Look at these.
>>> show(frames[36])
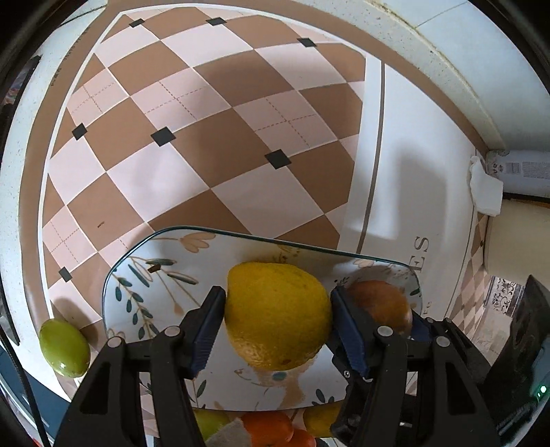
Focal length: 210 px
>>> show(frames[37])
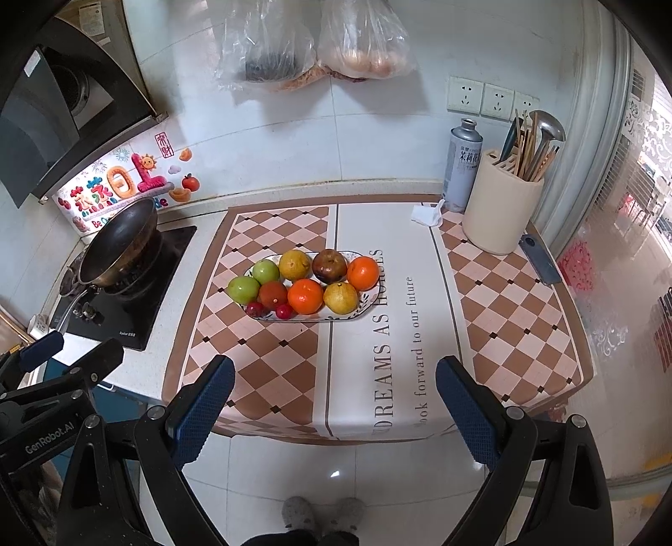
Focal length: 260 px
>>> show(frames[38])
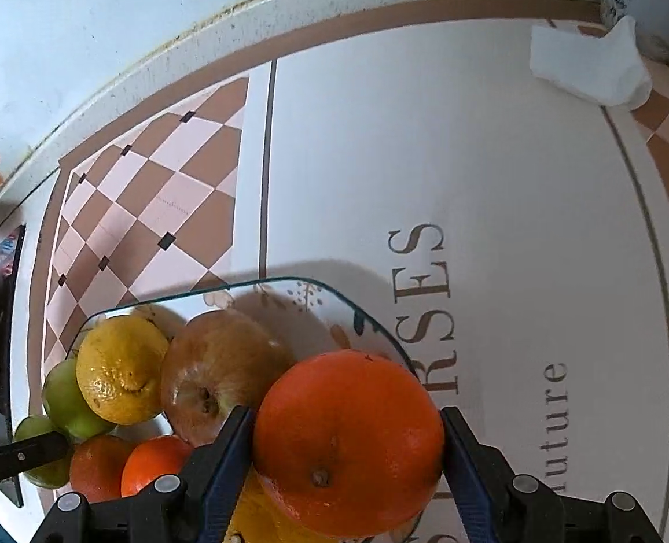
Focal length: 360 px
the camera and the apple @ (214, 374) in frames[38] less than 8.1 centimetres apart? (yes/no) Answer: no
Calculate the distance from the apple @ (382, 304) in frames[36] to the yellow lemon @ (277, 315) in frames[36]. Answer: They're about 7.3 centimetres apart.
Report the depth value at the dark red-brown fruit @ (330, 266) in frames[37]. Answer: Looks like 46.5 centimetres.
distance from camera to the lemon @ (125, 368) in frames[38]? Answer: It's roughly 15.3 centimetres from the lens.
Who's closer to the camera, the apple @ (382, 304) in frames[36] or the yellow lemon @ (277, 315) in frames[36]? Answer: The yellow lemon, by the look of it.
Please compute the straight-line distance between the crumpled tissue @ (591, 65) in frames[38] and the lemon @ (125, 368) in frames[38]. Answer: I'd say 33.2 centimetres.
